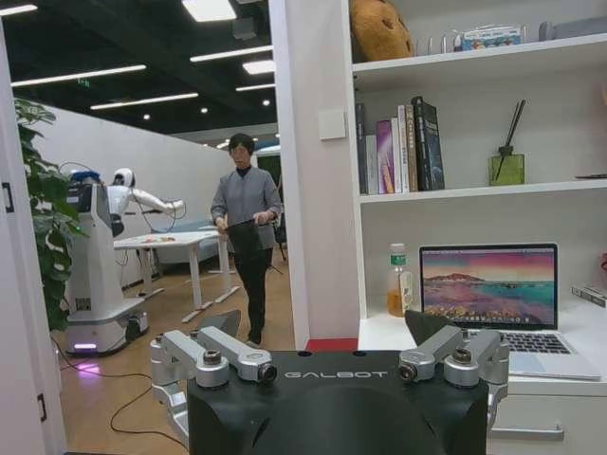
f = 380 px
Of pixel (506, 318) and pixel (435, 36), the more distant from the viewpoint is pixel (435, 36).
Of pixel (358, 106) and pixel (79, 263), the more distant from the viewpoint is pixel (79, 263).
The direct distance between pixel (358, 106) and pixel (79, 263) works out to 8.3ft.
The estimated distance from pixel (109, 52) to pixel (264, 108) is 9.2ft.
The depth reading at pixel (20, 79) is 21.1ft.
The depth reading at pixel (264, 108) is 21.8ft.
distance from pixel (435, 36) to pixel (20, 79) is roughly 25.6ft
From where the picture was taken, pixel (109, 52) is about 20.9ft away.
